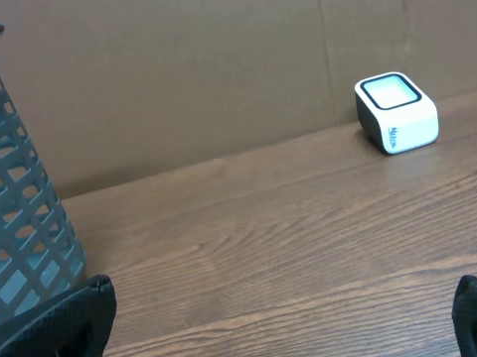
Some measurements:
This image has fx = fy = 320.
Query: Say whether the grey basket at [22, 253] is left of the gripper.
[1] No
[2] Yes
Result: 2
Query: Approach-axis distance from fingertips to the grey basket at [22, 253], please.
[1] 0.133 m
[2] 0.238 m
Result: 1
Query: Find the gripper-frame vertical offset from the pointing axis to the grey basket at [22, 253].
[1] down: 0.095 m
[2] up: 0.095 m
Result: 1
